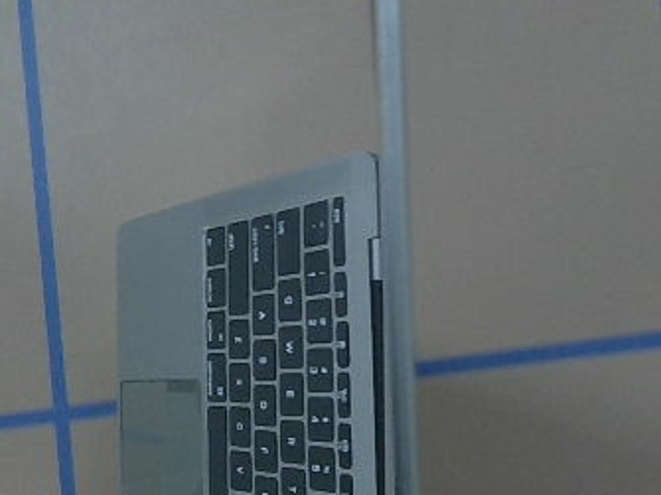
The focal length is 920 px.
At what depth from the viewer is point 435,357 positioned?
0.530 meters

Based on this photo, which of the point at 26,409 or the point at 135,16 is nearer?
the point at 26,409

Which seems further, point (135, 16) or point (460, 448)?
point (135, 16)

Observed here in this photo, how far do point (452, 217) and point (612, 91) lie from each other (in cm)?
11.6

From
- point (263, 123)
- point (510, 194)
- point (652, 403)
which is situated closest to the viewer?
point (652, 403)

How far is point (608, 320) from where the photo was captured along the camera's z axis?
1.704ft

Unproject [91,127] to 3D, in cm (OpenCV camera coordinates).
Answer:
(-15.3, -7.7, 60.1)

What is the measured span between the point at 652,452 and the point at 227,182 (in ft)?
0.983

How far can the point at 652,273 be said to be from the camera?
519 millimetres

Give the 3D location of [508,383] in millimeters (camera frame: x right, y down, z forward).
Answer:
(103, 79, 523)

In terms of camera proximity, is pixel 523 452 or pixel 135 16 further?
pixel 135 16

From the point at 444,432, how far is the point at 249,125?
227mm

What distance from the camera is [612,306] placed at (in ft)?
1.709

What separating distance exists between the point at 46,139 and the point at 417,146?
24.0 centimetres

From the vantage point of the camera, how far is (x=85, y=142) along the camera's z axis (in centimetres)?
60.0

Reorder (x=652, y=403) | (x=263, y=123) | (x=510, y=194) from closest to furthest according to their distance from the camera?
(x=652, y=403) → (x=510, y=194) → (x=263, y=123)

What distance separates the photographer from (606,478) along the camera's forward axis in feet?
1.666

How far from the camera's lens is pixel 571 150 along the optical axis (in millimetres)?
538

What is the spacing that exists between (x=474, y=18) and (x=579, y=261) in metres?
0.159

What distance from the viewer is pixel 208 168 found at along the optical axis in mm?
586

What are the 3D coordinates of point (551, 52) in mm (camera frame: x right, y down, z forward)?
(130, -114, 548)

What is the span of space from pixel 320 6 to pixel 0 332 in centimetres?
28.9

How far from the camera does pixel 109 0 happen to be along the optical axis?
0.621 metres
